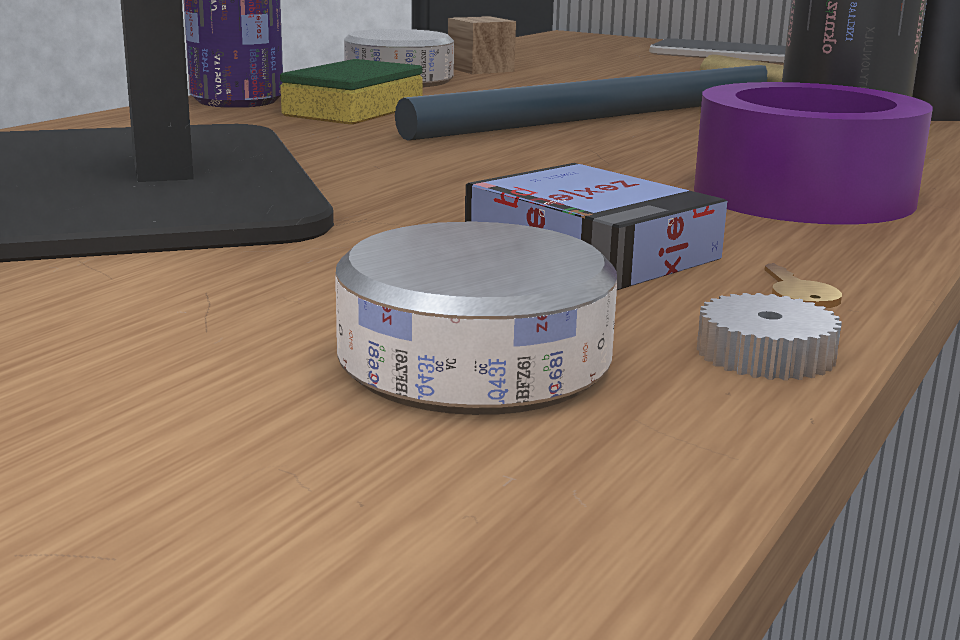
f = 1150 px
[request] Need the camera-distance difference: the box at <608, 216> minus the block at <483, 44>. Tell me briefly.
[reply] Approximately -50.6 cm.
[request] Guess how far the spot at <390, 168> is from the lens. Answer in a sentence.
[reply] It's roughly 61.1 cm from the lens.
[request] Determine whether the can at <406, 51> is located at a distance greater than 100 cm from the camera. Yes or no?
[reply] no
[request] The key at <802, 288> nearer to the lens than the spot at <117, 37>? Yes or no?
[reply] yes
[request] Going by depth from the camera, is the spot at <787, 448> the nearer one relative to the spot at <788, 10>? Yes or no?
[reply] yes
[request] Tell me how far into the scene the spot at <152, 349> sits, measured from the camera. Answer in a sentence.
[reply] The depth is 36.4 cm.
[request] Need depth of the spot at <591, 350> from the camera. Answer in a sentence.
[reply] That's 33.0 cm.
